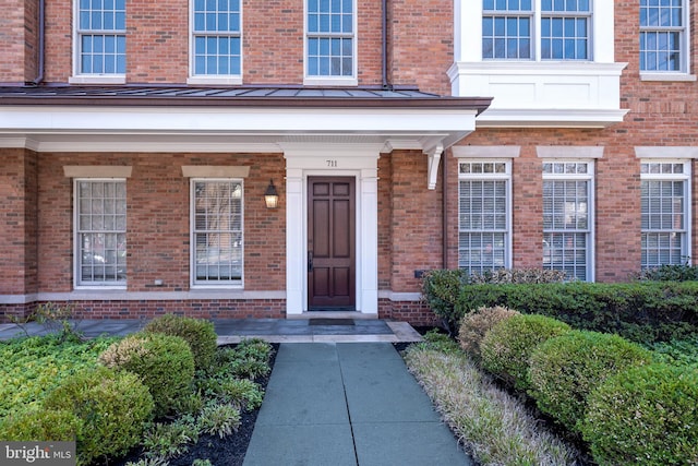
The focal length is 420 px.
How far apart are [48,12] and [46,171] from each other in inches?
130

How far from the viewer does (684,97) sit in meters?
8.29

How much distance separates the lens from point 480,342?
5141 mm

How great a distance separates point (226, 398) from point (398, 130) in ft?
15.0

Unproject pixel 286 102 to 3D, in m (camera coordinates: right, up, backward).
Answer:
(-0.97, 2.02, -6.44)

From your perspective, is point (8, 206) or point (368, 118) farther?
point (8, 206)

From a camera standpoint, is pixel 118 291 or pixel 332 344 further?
pixel 118 291

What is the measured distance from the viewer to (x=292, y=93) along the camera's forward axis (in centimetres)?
780

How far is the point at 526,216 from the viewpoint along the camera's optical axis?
27.2 feet

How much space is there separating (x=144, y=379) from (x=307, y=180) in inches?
213

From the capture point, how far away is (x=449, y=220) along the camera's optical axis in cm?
820

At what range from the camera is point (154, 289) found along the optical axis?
8.35m

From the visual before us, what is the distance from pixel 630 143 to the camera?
8297 mm

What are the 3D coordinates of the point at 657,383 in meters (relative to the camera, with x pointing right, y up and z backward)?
(2.07, -1.01, -2.79)

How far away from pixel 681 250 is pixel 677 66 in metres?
3.76

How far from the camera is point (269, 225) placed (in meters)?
8.44

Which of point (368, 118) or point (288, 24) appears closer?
point (368, 118)

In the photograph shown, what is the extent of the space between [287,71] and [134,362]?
6605 mm

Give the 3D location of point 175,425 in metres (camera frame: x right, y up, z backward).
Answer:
(-1.53, -1.69, -3.67)

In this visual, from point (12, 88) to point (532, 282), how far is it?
404 inches

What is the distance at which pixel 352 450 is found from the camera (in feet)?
11.6
